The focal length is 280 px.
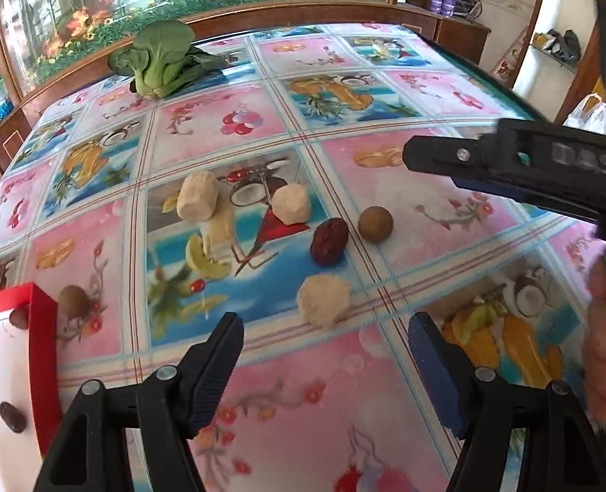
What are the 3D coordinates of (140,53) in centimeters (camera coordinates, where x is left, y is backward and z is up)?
(20.4, -24.4, 23.2)

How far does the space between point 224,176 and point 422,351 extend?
177 millimetres

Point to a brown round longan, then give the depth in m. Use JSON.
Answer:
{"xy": [375, 224], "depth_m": 0.156}

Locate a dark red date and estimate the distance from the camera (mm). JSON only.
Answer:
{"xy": [329, 241], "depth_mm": 155}

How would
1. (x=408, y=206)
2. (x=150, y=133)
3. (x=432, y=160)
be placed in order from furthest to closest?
(x=150, y=133) > (x=408, y=206) > (x=432, y=160)

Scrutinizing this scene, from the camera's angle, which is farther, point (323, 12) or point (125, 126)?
point (323, 12)

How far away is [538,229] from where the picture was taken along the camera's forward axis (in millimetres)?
173

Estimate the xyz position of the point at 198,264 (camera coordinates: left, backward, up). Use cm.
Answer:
(6.3, -16.4, -1.1)

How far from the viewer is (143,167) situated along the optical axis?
0.714 ft

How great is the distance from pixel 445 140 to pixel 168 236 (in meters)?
0.173

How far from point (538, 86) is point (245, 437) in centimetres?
157.9

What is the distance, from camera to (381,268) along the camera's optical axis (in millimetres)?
160

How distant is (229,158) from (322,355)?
0.540ft

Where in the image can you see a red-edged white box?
(44, 356)

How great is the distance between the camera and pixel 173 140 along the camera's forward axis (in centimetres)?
23.7

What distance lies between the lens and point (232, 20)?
0.838 metres

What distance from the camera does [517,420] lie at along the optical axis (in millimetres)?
51

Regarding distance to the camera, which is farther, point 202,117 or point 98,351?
point 202,117

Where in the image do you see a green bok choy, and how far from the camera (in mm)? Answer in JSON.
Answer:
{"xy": [162, 62], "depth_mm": 261}

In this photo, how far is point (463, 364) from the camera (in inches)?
2.86

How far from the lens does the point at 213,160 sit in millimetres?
216
